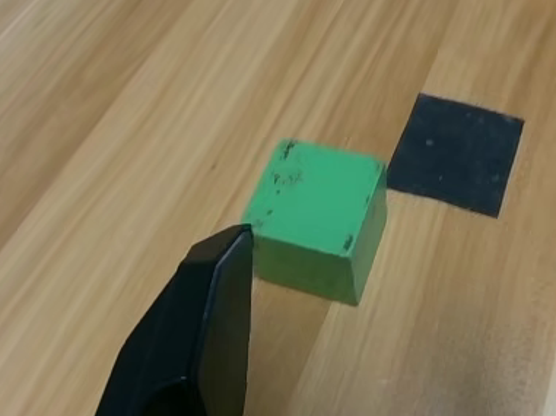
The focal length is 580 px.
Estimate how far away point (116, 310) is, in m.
0.218
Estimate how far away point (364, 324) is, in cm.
20.8
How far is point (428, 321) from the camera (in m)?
0.208
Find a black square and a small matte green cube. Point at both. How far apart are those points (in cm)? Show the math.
Black square: at (456, 149), depth ≈ 24.9 cm
Small matte green cube: at (317, 210), depth ≈ 18.9 cm
Difference in the image plane ≈ 6.3 cm
Depth difference = 24.9 - 18.9 = 6.0 cm
Total distance = √(difference in the image plane² + depth difference²) = √(6.3² + 6.0²) = 8.7 cm
